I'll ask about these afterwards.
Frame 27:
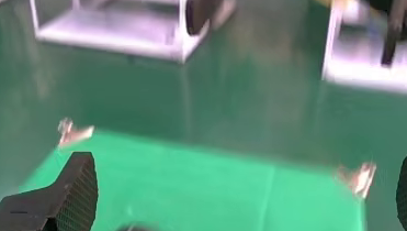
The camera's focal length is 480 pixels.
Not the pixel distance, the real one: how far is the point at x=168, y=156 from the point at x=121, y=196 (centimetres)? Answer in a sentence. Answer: The vector from the point at x=168, y=156 to the point at x=121, y=196 has a length of 12.4 cm.
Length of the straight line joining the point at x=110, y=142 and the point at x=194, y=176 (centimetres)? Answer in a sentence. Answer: The distance separating the point at x=110, y=142 and the point at x=194, y=176 is roughly 18.5 cm.
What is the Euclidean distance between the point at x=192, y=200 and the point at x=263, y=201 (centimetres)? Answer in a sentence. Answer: A string stretched from the point at x=192, y=200 to the point at x=263, y=201 would measure 11.6 cm.
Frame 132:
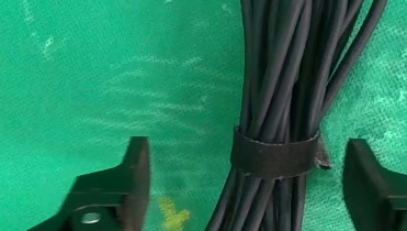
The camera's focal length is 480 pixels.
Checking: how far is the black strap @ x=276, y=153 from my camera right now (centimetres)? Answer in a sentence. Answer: From where the picture was taken, the black strap @ x=276, y=153 is about 14.9 cm away.
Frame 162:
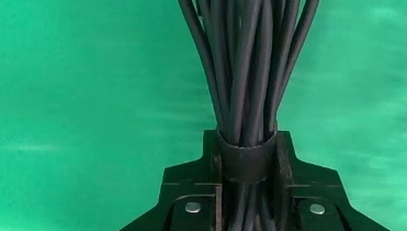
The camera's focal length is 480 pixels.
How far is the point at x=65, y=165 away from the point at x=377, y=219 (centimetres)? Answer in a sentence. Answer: Going straight from the point at x=65, y=165 to the point at x=377, y=219 covers 13.6 cm.
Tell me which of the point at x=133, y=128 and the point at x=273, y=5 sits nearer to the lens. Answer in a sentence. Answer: From the camera's viewpoint, the closer of the point at x=133, y=128 and the point at x=273, y=5 is the point at x=273, y=5.
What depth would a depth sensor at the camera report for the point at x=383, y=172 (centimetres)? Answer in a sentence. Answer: The depth of the point at x=383, y=172 is 19.0 cm.
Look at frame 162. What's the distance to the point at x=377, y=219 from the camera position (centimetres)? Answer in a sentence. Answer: Looking through the camera, the point at x=377, y=219 is about 19.4 cm away.
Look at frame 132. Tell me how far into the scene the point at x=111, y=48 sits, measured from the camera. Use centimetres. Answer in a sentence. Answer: The camera's distance to the point at x=111, y=48 comes out to 16.9 cm.
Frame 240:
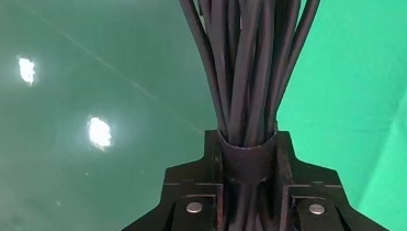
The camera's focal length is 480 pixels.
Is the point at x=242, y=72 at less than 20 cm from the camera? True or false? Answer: true
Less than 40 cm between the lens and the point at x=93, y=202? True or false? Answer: false
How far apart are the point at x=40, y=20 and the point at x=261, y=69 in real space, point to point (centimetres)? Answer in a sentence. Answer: The Euclidean distance from the point at x=40, y=20 to the point at x=261, y=69 measures 55.7 cm.
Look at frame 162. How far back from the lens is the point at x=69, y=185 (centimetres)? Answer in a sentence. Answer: The estimated depth of the point at x=69, y=185 from the camera is 21.3 cm.
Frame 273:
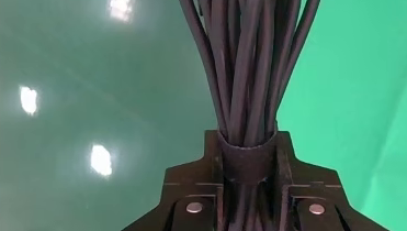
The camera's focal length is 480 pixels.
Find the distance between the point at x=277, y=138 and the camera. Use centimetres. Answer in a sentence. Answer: The point at x=277, y=138 appears at a camera distance of 15.5 cm.
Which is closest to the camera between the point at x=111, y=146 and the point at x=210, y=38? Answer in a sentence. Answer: Comparing the point at x=111, y=146 with the point at x=210, y=38, the nearer to the camera is the point at x=210, y=38.
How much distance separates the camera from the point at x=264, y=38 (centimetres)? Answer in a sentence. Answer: The distance from the camera to the point at x=264, y=38 is 13.4 cm.
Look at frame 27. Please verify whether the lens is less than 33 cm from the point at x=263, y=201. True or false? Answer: false
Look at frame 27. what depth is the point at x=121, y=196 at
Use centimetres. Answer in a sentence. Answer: The distance between the lens and the point at x=121, y=196 is 77.6 cm.
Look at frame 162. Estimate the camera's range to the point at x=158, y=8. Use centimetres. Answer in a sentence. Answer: Seen from the camera, the point at x=158, y=8 lies at a depth of 19.2 cm.
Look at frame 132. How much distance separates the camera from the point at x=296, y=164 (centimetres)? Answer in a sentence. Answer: The range from the camera to the point at x=296, y=164 is 15.2 cm.
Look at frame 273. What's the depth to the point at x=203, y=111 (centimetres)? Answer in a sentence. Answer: The picture puts the point at x=203, y=111 at a depth of 43.9 cm.
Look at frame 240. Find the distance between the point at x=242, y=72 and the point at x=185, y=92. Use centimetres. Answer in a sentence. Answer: The distance separating the point at x=242, y=72 and the point at x=185, y=92 is roughly 33.3 cm.
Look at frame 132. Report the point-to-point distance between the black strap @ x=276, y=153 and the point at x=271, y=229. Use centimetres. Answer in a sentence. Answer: The vector from the black strap @ x=276, y=153 to the point at x=271, y=229 has a length of 3.0 cm.
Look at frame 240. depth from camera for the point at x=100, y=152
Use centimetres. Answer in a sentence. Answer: The point at x=100, y=152 appears at a camera distance of 60.4 cm.
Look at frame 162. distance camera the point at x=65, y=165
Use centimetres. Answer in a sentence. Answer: The scene depth at the point at x=65, y=165 is 21.2 cm.
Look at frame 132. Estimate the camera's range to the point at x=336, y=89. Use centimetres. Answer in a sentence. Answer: The point at x=336, y=89 sits 15.7 cm from the camera.
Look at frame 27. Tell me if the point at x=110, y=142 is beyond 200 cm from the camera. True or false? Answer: false
